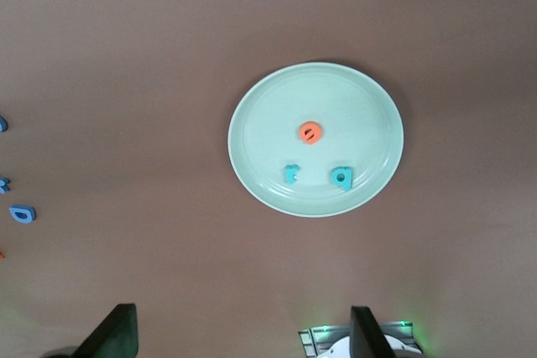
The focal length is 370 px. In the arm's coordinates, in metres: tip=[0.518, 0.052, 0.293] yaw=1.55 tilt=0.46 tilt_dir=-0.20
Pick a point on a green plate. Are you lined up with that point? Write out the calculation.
Green plate: pixel (269, 113)
Spot straight below the gripper: (281, 95)
Gap right in the picture ≈ -0.014 m
Gap up in the picture ≈ -0.021 m
Picture right, in the arm's axes = (cos(yaw), sin(yaw)) = (cos(1.55), sin(1.55)) = (0.021, 1.000)
Picture up, in the arm's axes = (-sin(yaw), cos(yaw)) = (-1.000, 0.021)
Move = gap right × picture right + gap up × picture up = -0.014 × (0.021, 1.000) + (-0.021) × (-1.000, 0.021) = (0.021, -0.014) m
Target = tip + move = (0.518, 0.052) + (0.021, -0.014) = (0.539, 0.038) m
Length of the move = √(0.021² + (-0.014)²) = 0.025 m
Lined up (within 0.02 m)? 0.025 ≥ 0.02, so no
